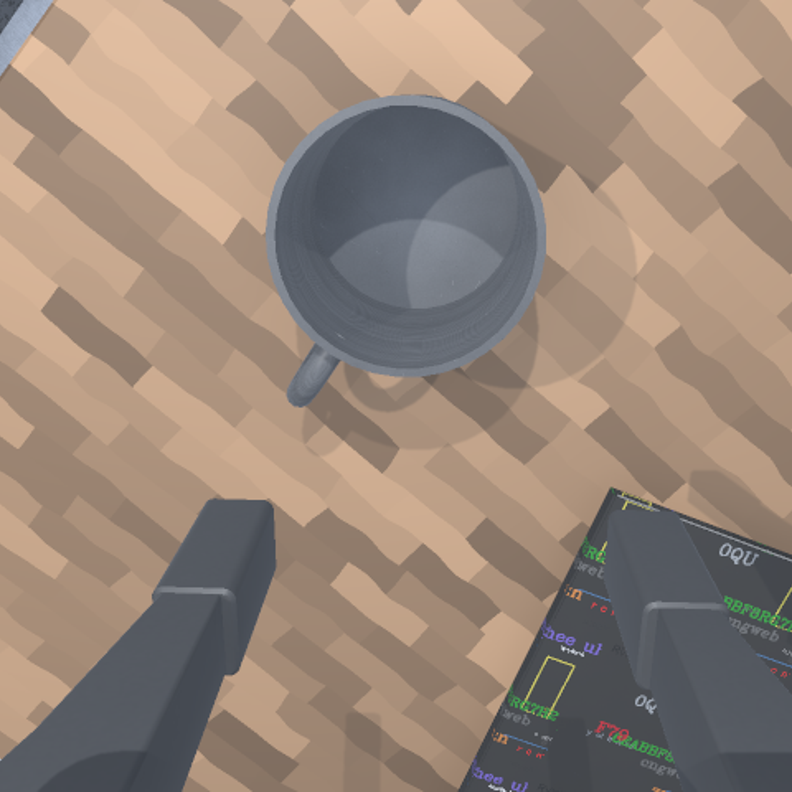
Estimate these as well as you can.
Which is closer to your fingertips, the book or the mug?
The mug is the closer one.

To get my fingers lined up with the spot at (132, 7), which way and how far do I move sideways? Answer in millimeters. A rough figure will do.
Maybe 127 millimeters left.

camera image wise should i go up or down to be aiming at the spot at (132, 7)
Go up to aim at the spot at (132, 7).

